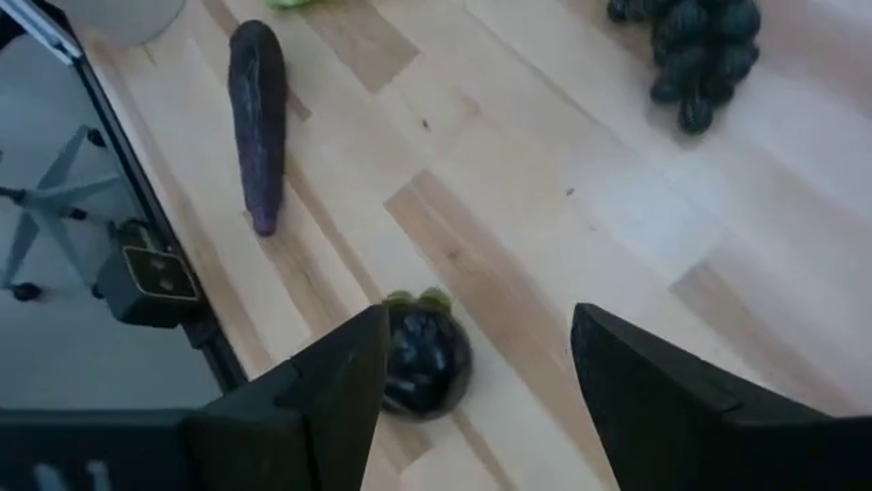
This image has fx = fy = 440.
Teleop check — nudging the hand 0.44 m forward, would it still be short of the aubergine at (255,74)? Reply YES or NO.
NO.

Teleop check — nudging the hand 0.04 m forward, would it still be short of the dark round fruit at (431,352)? Reply YES or NO.
YES.

How far do I shift left or right to line up with the aubergine at (255,74)?
About 0.146 m to the left, I think.

State the lateral offset of the dark round fruit at (431,352) with respect to the gripper tips.
Probably 0.016 m to the left.

Does the robot need to move its hand up or down, as its camera sees things, to point at the dark round fruit at (431,352)?
Down in the wrist-cam view.

